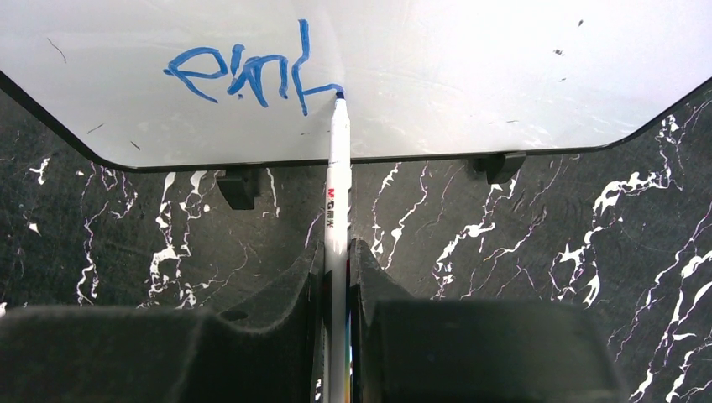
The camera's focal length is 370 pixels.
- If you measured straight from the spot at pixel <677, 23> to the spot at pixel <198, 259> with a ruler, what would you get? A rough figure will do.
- About 26 centimeters.
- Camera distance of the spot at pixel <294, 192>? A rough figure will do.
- About 23 centimeters.
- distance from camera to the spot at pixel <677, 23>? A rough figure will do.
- It's 13 centimeters away.
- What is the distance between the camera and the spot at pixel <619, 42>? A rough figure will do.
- 14 centimeters or so.
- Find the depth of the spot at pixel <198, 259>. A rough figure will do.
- Depth: 23 centimeters.
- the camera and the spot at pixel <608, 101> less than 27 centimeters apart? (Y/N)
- Y.
